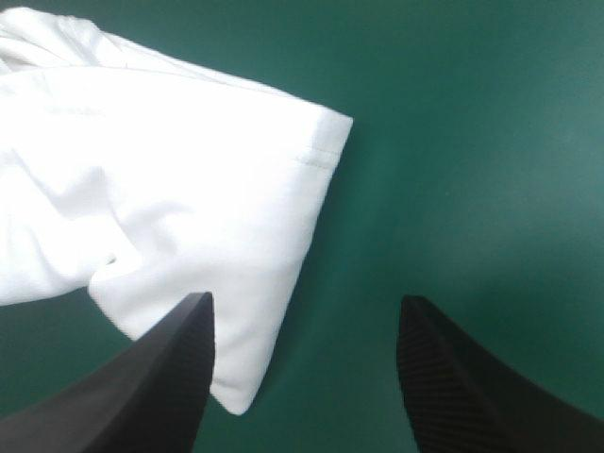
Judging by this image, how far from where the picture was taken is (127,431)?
66 millimetres

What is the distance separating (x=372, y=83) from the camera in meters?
0.206

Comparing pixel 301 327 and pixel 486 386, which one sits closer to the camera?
pixel 486 386

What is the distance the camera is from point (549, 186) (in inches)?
6.57

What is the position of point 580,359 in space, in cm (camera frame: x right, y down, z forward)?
(9.3, 5.1, 15.6)

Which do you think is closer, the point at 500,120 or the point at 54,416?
the point at 54,416

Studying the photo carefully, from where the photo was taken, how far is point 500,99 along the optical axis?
0.178m

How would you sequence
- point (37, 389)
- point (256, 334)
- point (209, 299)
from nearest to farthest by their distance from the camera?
point (209, 299) < point (256, 334) < point (37, 389)

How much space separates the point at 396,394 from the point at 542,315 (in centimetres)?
6.2

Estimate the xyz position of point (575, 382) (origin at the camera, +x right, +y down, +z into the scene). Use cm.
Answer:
(9.1, 5.9, 15.5)

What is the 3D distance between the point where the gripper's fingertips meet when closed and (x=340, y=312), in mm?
81

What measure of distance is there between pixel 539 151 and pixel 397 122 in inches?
2.18

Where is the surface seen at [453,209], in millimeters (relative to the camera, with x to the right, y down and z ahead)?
(60, 2, 182)

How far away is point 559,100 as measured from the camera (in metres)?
0.168

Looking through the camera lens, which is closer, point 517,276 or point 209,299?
point 209,299

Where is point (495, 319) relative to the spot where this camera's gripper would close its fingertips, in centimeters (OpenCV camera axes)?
(6.9, 0.9, 4.8)

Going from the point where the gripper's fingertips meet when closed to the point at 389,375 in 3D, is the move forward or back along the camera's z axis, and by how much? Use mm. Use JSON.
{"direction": "forward", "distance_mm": 64}

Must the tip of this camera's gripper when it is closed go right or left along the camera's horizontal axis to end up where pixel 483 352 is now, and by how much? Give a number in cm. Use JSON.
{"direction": "right", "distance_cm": 3.4}

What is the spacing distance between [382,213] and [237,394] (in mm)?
104

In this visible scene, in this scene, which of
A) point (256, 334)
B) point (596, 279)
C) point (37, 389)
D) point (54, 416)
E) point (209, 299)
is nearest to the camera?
point (54, 416)

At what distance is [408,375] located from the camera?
0.111 m

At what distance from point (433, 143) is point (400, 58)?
0.041 m

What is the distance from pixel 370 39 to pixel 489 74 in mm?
55

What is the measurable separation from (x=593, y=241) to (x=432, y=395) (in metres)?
0.100

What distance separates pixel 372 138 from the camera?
0.666 ft

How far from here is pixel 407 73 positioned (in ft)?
0.650

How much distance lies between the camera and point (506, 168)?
174 millimetres
